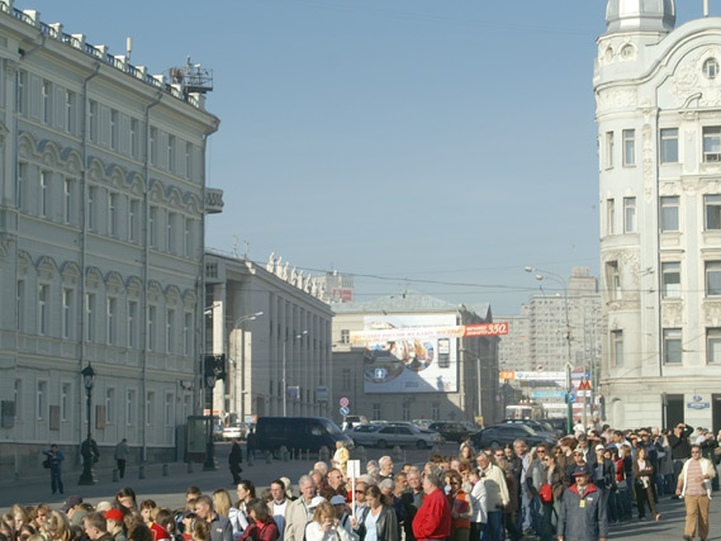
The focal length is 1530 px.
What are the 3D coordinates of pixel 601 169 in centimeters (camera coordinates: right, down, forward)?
(1118, -471, 7197)

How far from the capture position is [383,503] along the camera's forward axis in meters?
17.6

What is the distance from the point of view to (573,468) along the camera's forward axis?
26532 millimetres

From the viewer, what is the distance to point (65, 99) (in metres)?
53.7

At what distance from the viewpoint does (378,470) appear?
22.5 metres

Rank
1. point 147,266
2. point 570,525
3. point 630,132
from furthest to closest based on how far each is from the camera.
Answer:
1. point 630,132
2. point 147,266
3. point 570,525

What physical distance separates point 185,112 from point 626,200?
21.2 meters

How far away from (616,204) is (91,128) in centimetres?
2642

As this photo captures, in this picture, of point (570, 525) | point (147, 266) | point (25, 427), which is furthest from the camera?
point (147, 266)

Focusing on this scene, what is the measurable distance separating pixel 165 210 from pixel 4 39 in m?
13.9

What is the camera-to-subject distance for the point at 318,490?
1880 cm

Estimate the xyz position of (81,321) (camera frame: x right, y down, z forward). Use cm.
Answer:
(-998, 181, 5451)

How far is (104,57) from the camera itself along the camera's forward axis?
189 feet

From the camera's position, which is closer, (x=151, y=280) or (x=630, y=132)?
(x=151, y=280)

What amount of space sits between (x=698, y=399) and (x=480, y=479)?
46.3m

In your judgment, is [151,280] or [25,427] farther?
[151,280]

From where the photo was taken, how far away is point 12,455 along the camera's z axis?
162ft

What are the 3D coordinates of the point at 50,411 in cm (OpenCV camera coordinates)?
(-1068, 484, 5228)

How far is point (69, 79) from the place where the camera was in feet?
177

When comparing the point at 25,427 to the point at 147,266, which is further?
the point at 147,266

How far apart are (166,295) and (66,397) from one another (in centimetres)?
916

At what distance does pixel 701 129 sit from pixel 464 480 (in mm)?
48966

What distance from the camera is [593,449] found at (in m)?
30.1
